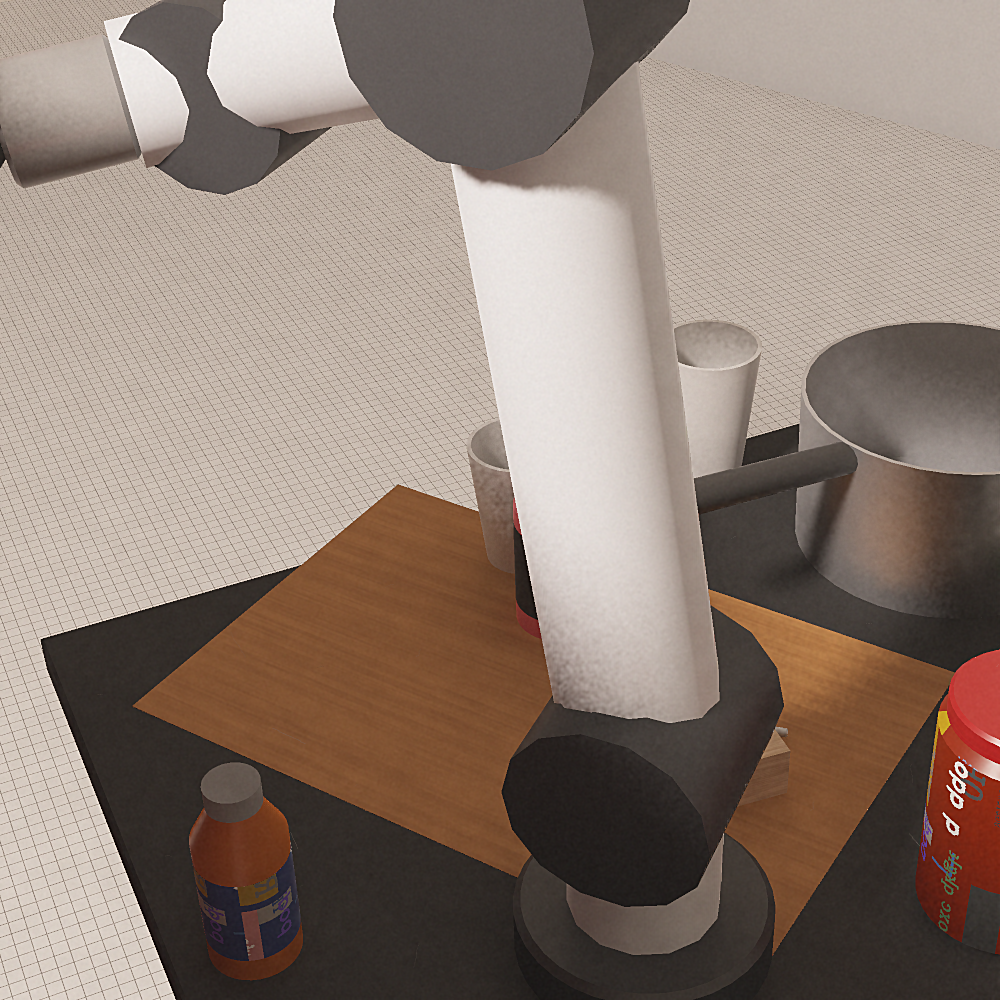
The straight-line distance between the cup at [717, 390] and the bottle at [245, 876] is 52 centimetres.
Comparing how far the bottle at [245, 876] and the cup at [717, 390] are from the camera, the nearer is the bottle.
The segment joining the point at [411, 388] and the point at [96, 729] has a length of 222 centimetres.
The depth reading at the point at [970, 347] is 128 centimetres.
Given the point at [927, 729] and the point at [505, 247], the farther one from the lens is the point at [927, 729].
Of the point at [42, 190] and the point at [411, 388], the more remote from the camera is the point at [42, 190].
